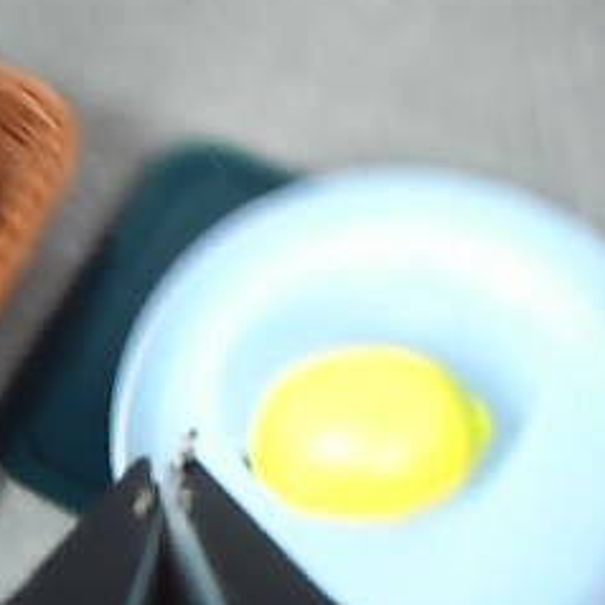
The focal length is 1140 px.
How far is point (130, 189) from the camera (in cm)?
43.2
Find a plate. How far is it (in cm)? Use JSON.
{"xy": [532, 588], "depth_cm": 34.9}
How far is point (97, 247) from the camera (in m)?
0.42
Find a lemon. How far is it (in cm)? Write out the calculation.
Position in the image: (367, 433)
Opposite edges: (250, 432), (489, 432)
Span in pixels = 489 - 250 = 239 px
True span ~ 7.5 cm
Distance from the camera = focal length * true span / span in pixels = 1140 * 7.5 / 239 = 35.8 cm
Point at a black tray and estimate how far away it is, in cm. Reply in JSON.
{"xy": [52, 428], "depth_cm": 39.0}
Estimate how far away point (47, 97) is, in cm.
37.9
